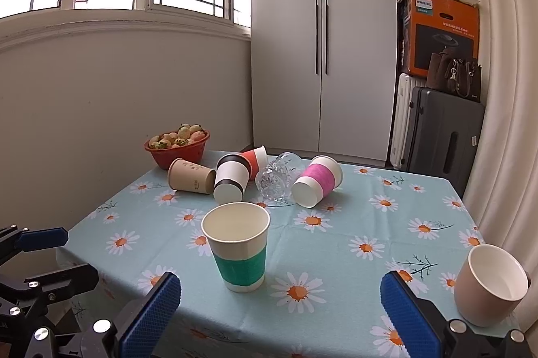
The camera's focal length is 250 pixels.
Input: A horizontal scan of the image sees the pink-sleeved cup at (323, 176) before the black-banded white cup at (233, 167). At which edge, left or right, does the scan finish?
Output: Left
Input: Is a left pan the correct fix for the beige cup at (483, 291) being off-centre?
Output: No
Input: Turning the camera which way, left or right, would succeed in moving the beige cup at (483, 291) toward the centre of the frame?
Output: Right
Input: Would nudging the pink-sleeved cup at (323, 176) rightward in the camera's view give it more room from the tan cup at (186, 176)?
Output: Yes
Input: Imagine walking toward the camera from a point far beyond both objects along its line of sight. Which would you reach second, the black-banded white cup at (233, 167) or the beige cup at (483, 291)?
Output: The beige cup
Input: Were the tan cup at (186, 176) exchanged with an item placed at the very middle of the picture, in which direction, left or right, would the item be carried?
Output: Left
